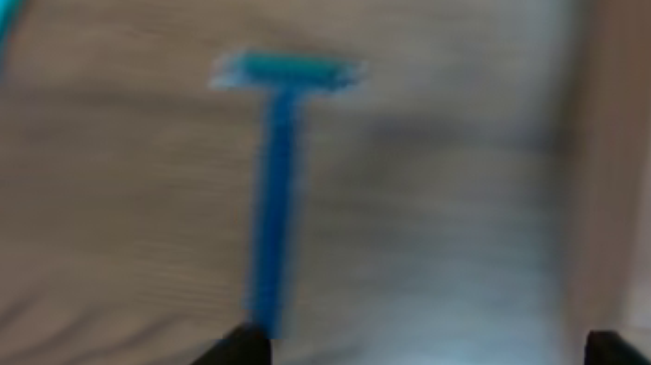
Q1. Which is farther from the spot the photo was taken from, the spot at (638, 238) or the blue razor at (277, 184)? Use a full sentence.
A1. In this photo, of the spot at (638, 238) and the blue razor at (277, 184), the more distant one is the blue razor at (277, 184).

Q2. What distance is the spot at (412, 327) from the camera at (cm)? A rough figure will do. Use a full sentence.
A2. Measured from the camera, the spot at (412, 327) is 23 centimeters away.

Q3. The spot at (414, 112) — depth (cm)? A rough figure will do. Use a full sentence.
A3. Looking through the camera, the spot at (414, 112) is about 21 centimeters away.

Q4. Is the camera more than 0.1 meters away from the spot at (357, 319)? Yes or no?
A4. Yes.

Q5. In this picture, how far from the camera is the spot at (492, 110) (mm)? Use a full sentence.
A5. The spot at (492, 110) lies at roughly 206 millimeters from the camera.

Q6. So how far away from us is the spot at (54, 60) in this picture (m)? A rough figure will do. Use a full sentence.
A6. Measured from the camera, the spot at (54, 60) is 0.24 meters away.

